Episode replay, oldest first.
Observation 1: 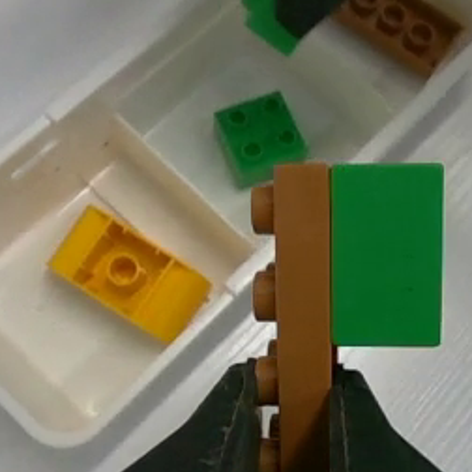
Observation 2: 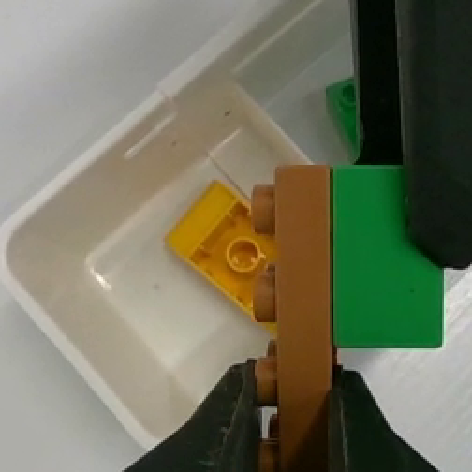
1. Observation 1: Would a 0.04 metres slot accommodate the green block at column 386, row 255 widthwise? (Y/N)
Y
